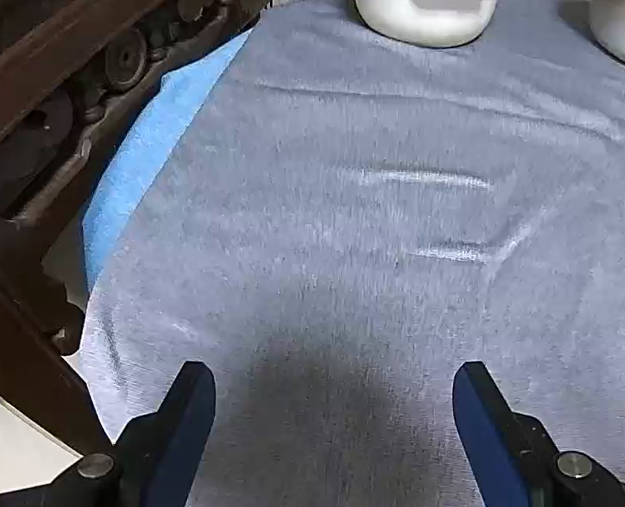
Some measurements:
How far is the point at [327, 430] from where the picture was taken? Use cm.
Around 23 cm.
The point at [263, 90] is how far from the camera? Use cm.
Around 42 cm.
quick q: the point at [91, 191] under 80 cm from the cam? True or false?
True.
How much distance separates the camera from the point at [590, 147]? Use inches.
Around 14 in.
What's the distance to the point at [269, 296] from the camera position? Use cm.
Around 28 cm.
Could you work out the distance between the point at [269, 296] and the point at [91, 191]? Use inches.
Around 8 in.
